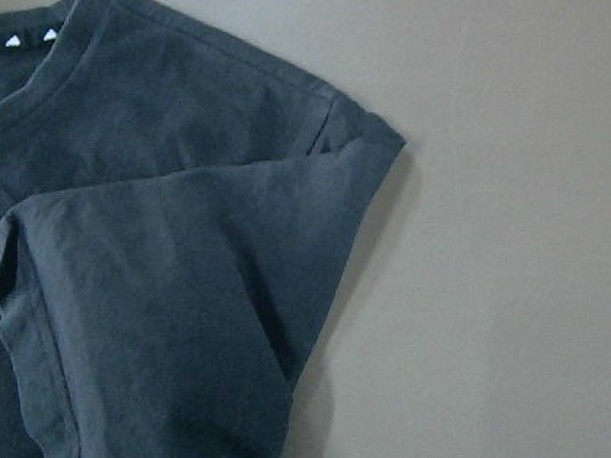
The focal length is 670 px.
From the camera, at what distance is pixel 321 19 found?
1.081 ft

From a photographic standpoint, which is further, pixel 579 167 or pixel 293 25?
pixel 293 25

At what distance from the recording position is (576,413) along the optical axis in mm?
261

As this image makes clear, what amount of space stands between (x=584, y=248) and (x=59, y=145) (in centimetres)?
24.3

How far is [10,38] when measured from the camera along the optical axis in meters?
0.347

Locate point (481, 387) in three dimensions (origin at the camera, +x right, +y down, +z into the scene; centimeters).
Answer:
(7.0, 6.3, 26.8)

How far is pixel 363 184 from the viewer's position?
28.7cm

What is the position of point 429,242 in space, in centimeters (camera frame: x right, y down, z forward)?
(5.2, 0.6, 28.9)

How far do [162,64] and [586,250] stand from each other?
0.689 feet

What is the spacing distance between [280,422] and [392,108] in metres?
0.148

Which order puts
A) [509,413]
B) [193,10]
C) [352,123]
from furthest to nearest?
[193,10]
[352,123]
[509,413]

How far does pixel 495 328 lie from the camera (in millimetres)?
274

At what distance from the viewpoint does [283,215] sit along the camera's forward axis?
0.940ft

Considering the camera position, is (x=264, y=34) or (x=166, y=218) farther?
(x=264, y=34)

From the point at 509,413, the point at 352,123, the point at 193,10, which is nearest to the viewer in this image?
the point at 509,413

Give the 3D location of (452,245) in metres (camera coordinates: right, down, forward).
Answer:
(0.062, 0.007, 0.287)

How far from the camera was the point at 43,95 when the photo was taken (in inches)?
13.09

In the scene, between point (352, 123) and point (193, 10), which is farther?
point (193, 10)

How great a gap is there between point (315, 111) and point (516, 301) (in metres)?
0.120

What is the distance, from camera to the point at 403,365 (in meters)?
0.275

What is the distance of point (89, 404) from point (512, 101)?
0.713 ft

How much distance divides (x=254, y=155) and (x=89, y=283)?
0.094 meters

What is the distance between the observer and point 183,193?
0.290 metres
